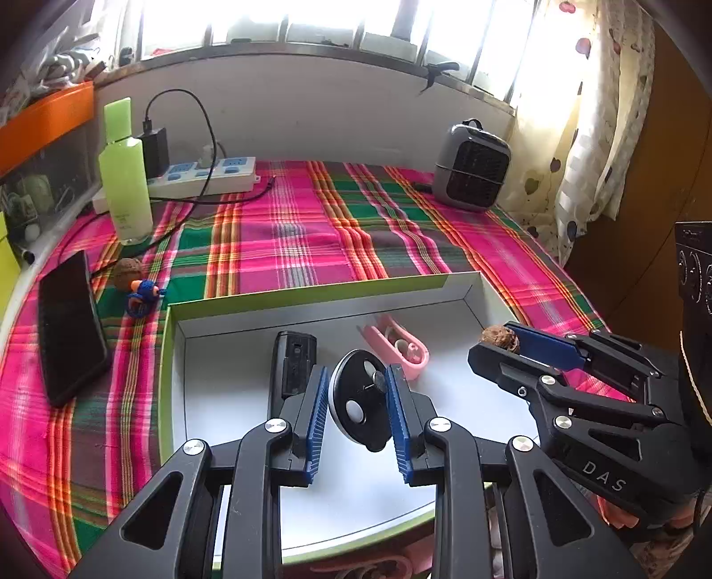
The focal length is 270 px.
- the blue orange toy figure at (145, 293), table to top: 1.8 cm
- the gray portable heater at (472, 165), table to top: 12.7 cm
